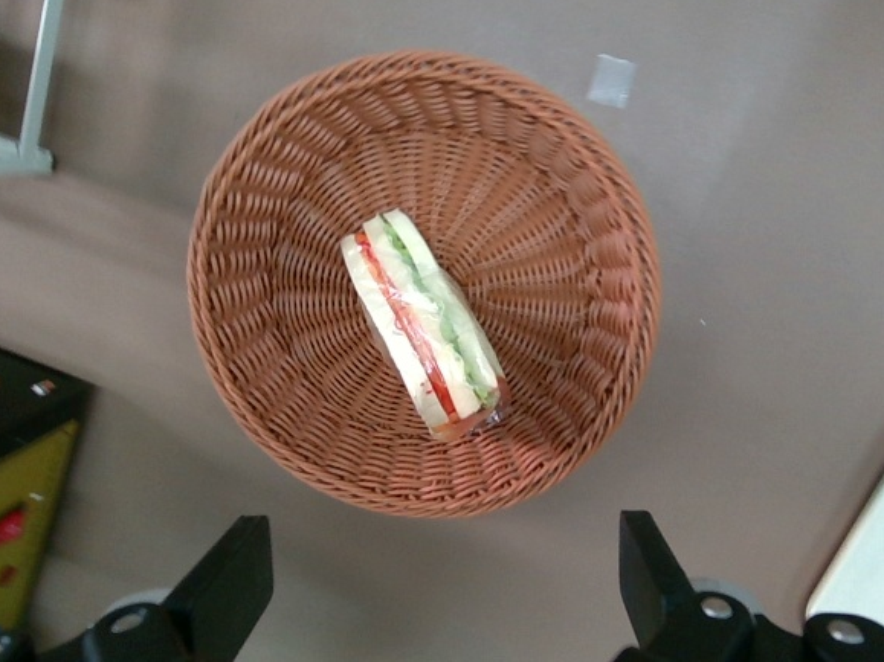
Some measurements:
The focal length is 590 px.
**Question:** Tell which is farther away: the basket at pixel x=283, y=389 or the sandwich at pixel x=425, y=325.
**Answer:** The basket is more distant.

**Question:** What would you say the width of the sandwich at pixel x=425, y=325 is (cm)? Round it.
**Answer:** Around 5 centimetres across.

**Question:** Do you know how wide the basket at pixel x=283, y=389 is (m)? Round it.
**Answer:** About 0.29 metres, judging by the image.

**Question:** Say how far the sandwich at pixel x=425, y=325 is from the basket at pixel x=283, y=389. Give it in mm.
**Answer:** About 140 millimetres apart.

